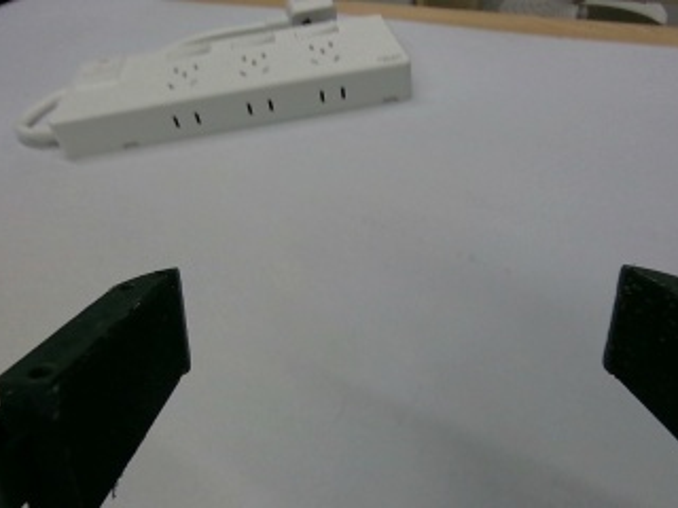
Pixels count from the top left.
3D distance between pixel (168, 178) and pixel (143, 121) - 4.5 centimetres
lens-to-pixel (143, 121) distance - 27.1 centimetres
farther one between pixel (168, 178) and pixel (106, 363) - Pixel (168, 178)
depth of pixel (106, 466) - 6.8 centimetres
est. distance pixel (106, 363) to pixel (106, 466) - 1.5 centimetres
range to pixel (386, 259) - 19.2 centimetres
